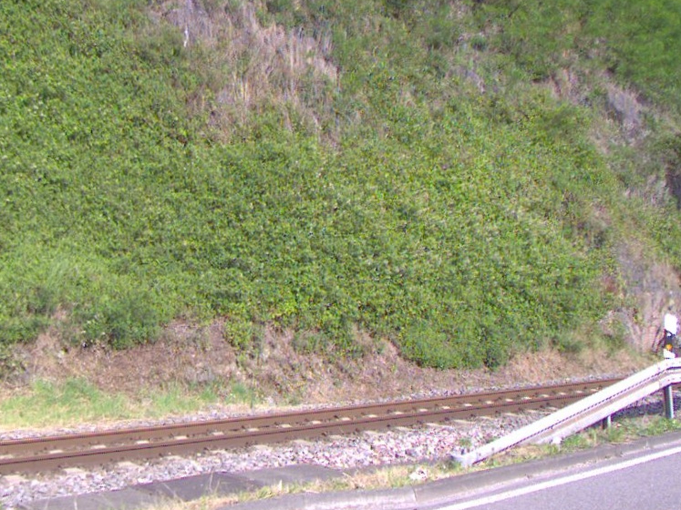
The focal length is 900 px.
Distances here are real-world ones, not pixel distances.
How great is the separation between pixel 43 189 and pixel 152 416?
6.27 metres

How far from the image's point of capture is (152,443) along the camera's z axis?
9163 mm

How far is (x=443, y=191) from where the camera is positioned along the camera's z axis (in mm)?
24337

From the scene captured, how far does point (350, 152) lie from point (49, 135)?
7.63 metres

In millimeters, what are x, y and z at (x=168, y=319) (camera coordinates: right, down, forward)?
(-2904, 1036, 14971)

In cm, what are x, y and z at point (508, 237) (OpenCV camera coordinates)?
(407, -41, 2371)

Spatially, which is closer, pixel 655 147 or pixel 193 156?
pixel 193 156

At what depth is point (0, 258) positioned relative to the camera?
1447 cm

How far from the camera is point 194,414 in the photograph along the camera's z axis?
41.3 ft

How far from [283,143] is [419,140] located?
18.4 feet

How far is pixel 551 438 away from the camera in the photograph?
10000mm

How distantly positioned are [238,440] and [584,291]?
17.0 metres

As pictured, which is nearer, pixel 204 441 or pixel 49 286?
pixel 204 441

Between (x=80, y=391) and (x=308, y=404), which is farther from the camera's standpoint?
(x=308, y=404)

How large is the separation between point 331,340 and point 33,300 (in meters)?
6.02

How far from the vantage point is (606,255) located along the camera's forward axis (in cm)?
2698

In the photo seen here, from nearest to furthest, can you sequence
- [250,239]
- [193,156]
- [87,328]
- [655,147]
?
[87,328] < [250,239] < [193,156] < [655,147]

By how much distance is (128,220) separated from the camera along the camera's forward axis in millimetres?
17170

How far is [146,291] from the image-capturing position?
15.1m

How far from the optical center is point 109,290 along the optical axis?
14792 millimetres

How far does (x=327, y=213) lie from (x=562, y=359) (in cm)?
692

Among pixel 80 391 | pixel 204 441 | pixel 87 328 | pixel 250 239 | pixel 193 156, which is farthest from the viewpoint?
pixel 193 156

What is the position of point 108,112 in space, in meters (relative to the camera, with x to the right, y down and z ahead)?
(-5.01, -2.97, 19.15)
